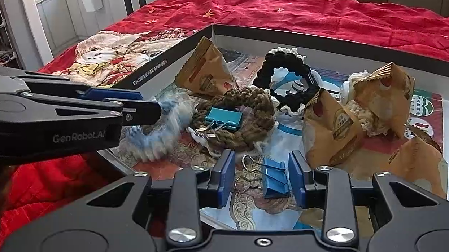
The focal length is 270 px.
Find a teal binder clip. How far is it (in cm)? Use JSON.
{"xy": [223, 117], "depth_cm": 20.3}
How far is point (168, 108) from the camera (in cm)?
19.4
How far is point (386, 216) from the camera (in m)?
0.064
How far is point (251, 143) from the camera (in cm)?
18.1
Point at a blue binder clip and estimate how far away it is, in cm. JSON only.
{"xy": [273, 178], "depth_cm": 15.8}
